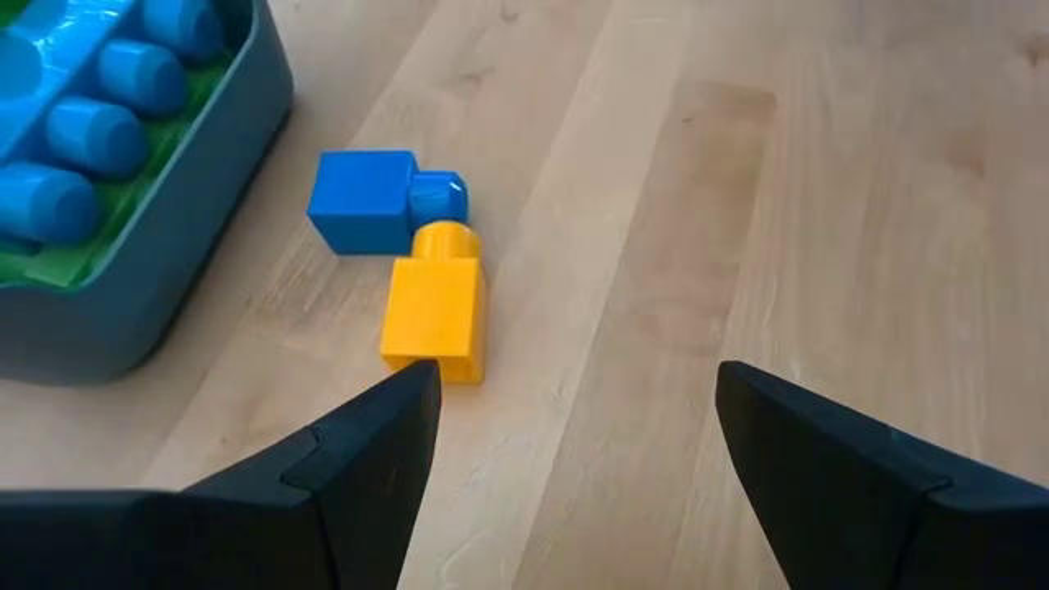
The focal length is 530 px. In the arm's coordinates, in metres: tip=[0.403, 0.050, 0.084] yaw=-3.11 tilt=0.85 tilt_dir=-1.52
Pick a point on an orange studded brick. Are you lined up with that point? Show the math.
Orange studded brick: at (436, 307)
Going straight down, the gripper lands at: (563, 475)
Offset right in the picture ≈ -0.043 m
Offset up in the picture ≈ 0.051 m
Picture right, in the arm's axes = (cos(yaw), sin(yaw)) = (cos(-3.11), sin(-3.11)) = (-1.000, -0.032)
Picture up, in the arm's axes = (-sin(yaw), cos(yaw)) = (0.032, -1.000)
Move = offset right × picture right + offset up × picture up = -0.043 × (-1.000, -0.032) + 0.051 × (0.032, -1.000) = (0.045, -0.050) m
Target = tip + move = (0.403, 0.050) + (0.045, -0.050) = (0.448, 0.000) m
Distance to move = √(0.045² + (-0.050)²) = 0.067 m
Lined up (within 0.02 m)? 0.067 ≥ 0.02, so no
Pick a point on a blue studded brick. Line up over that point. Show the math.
Blue studded brick: at (371, 200)
Going straight down, the gripper lands at: (563, 475)
Offset right in the picture ≈ -0.073 m
Offset up in the picture ≈ 0.096 m
Picture right, in the arm's axes = (cos(yaw), sin(yaw)) = (cos(-3.11), sin(-3.11)) = (-1.000, -0.032)
Picture up, in the arm's axes = (-sin(yaw), cos(yaw)) = (0.032, -1.000)
Move = offset right × picture right + offset up × picture up = -0.073 × (-1.000, -0.032) + 0.096 × (0.032, -1.000) = (0.076, -0.094) m
Target = tip + move = (0.403, 0.050) + (0.076, -0.094) = (0.479, -0.044) m
Distance to move = √(0.076² + (-0.094)²) = 0.121 m
Lined up already (within 0.02 m)? 0.121 ≥ 0.02, so no
